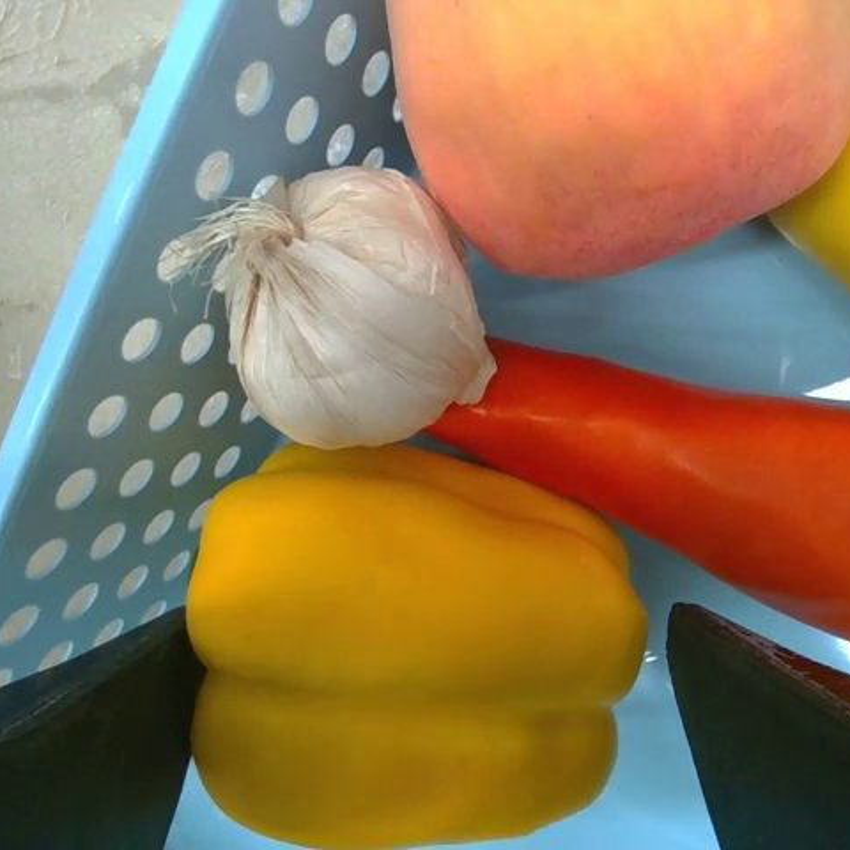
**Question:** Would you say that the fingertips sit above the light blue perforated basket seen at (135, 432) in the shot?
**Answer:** No.

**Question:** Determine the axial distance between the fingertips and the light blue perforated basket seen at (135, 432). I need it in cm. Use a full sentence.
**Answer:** In the pointing direction, the distance still to close between the jaws and the light blue perforated basket seen at (135, 432) is 2.2 cm.

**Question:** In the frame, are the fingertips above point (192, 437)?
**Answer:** No.

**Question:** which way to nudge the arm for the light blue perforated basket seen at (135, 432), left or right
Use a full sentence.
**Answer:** To grasp the light blue perforated basket seen at (135, 432), the jaws have to slide left.

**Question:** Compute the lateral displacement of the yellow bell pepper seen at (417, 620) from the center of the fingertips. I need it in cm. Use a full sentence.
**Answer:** In the left-right direction, the yellow bell pepper seen at (417, 620) is displaced from the claw by 0.3 cm left.

